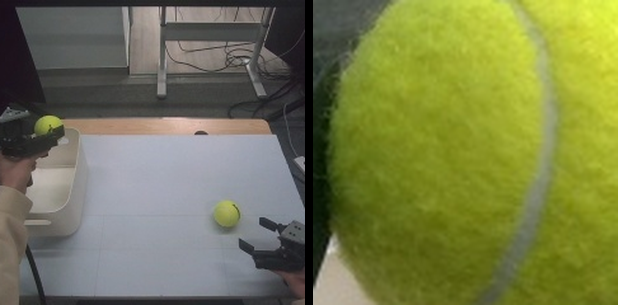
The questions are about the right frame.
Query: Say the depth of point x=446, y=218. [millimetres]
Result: 62 millimetres
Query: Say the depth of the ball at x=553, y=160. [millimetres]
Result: 58 millimetres
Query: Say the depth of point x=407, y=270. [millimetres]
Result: 67 millimetres
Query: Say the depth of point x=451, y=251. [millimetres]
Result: 63 millimetres
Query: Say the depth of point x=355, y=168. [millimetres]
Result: 71 millimetres
